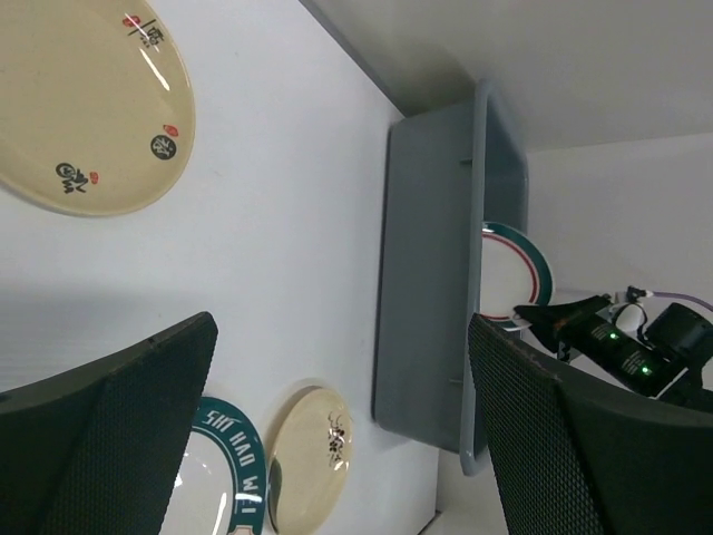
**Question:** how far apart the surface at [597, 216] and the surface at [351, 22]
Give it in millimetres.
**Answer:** 560 millimetres.

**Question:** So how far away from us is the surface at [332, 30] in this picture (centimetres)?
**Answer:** 52.7 centimetres.

